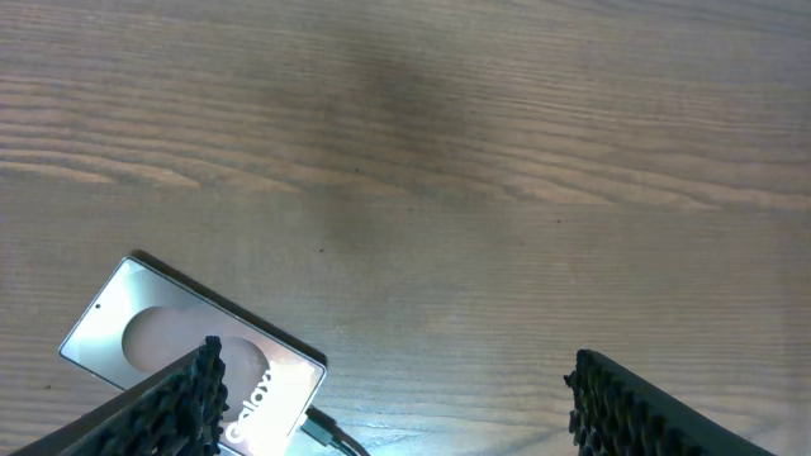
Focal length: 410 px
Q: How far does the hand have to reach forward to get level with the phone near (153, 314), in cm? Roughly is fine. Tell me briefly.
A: 15 cm ahead.
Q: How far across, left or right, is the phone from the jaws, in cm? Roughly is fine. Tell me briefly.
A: Best guess: 17 cm left.
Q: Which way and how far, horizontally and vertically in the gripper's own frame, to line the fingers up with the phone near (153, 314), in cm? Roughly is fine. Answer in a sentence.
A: Go 17 cm left and 10 cm down.
